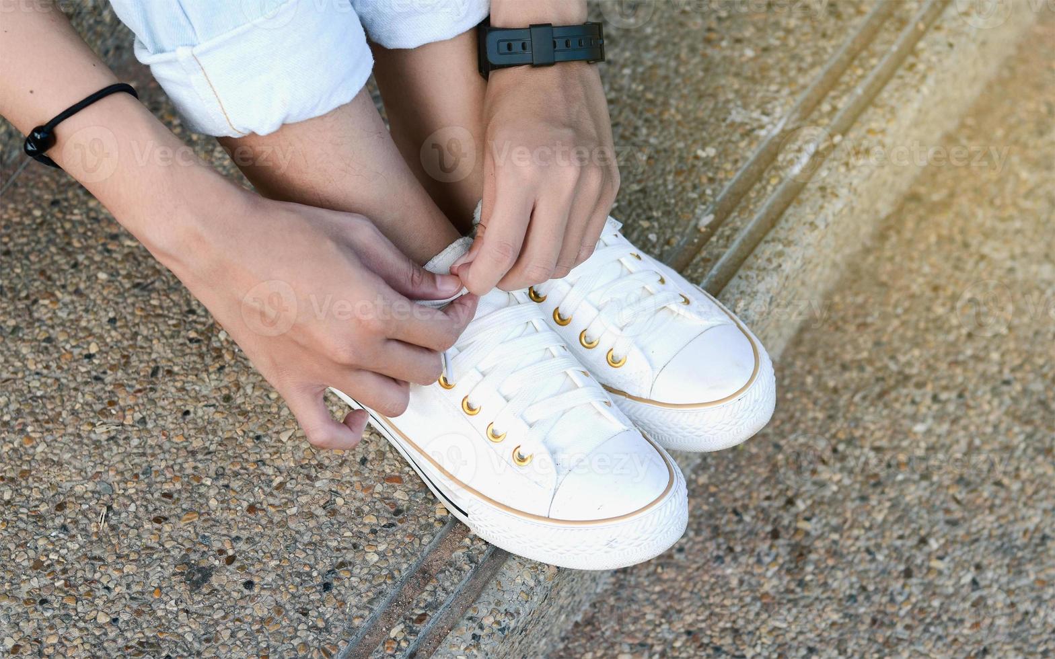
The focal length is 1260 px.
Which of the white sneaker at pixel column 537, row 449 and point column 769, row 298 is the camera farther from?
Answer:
point column 769, row 298
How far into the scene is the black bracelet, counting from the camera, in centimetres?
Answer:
around 56.8 cm
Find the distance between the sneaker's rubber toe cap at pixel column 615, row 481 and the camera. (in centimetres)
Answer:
around 64.6 cm
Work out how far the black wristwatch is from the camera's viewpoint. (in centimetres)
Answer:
around 64.0 cm
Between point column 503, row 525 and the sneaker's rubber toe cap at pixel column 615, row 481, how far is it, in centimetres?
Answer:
around 6.4 cm
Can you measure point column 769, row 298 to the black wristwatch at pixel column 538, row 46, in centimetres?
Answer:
around 24.5 cm
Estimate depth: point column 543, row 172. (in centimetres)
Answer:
around 60.0 cm
